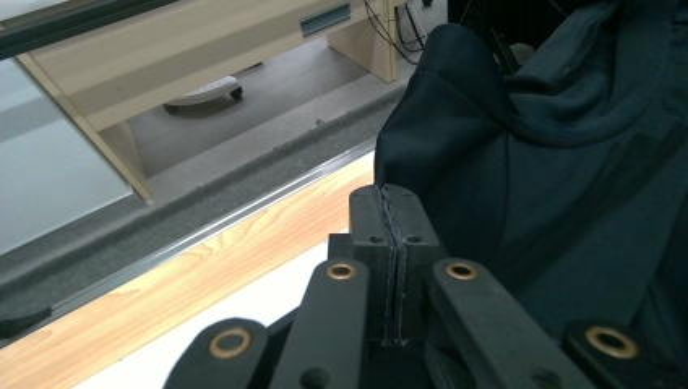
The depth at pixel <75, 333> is 0.34 m.
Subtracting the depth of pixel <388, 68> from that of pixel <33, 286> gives -0.44 m.
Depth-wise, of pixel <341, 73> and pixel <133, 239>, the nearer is pixel <133, 239>.
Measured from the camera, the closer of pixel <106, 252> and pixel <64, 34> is pixel <64, 34>.
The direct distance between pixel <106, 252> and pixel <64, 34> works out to 0.75 m.
